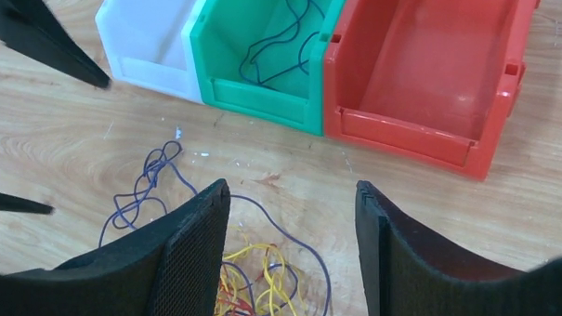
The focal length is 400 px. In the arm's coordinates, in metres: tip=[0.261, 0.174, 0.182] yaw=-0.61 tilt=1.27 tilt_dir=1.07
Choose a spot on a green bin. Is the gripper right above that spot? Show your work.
Green bin: at (258, 95)
Where the gripper would land: (376, 245)
Error right in the image ≈ -0.081 m
Error up in the image ≈ 0.116 m
Image right, in the arm's axes = (cos(yaw), sin(yaw)) = (cos(-0.61), sin(-0.61)) = (0.820, -0.573)
Image up, in the arm's axes = (-sin(yaw), cos(yaw)) = (0.573, 0.820)
Move = error right × image right + error up × image up = -0.081 × (0.820, -0.573) + 0.116 × (0.573, 0.820) = (0.000, 0.142) m
New position = tip + move = (0.261, 0.174) + (0.000, 0.142) = (0.261, 0.316) m
Distance to move = √(0.000² + 0.142²) = 0.142 m
Lined up (within 0.02 m)? 0.142 ≥ 0.02, so no
